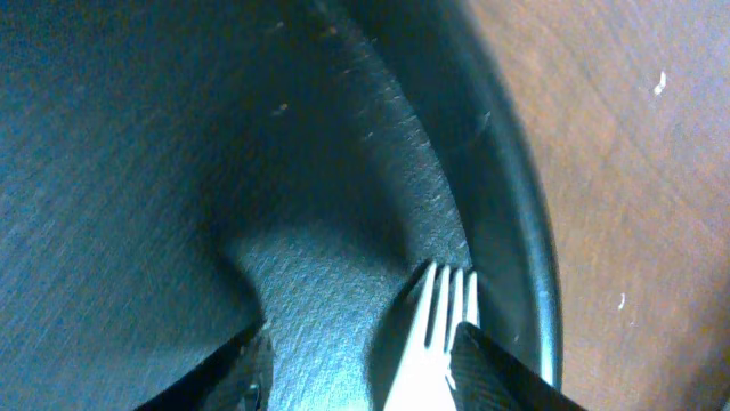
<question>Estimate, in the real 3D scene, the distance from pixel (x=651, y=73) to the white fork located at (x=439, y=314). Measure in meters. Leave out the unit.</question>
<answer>0.120</answer>
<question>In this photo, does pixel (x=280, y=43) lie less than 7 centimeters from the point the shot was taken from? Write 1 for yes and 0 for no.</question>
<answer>0</answer>
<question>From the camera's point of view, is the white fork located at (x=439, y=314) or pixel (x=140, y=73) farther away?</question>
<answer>white fork located at (x=439, y=314)</answer>
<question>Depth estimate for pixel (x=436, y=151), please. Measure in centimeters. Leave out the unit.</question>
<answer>11.8</answer>
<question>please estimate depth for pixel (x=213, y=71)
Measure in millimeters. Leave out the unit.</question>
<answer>93</answer>
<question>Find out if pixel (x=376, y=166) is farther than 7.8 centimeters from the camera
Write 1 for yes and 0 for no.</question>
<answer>1</answer>
